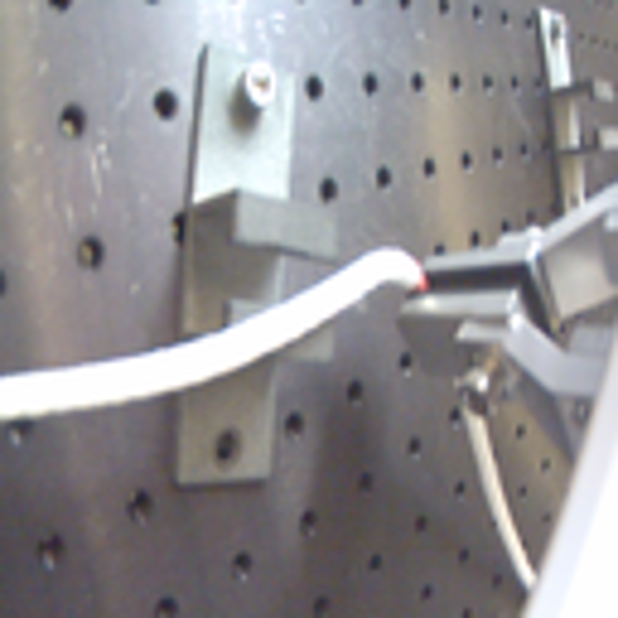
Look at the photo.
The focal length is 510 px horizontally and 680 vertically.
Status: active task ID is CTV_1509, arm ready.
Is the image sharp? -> No, the image looks soft and somewhat blurry.
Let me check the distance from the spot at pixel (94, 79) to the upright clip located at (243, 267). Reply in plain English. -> I get 5.4 cm.
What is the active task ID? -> The active task ID is CTV_1509.
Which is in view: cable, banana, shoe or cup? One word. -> Cable
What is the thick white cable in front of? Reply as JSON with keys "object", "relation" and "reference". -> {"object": "thick white cable", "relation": "in front of", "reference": "metal bracket"}
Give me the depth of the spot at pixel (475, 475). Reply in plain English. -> Estimated at 20.9 cm.
